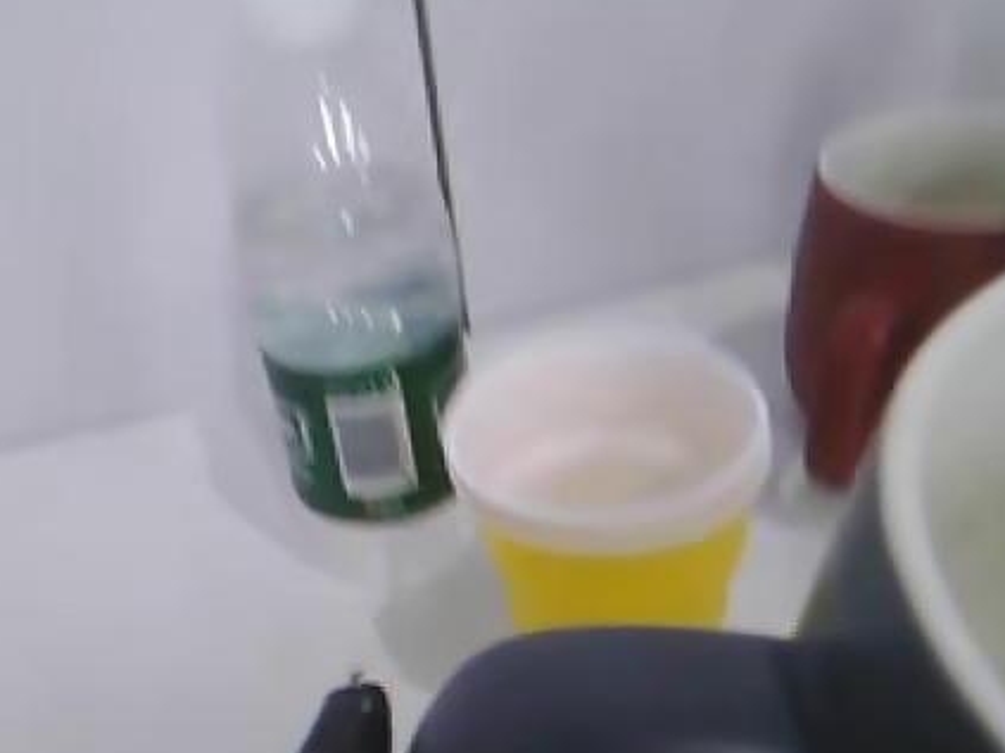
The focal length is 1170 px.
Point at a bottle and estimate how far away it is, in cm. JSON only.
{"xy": [343, 229], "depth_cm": 29.9}
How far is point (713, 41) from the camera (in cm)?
42.1
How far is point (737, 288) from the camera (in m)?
0.46
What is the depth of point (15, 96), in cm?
37.2
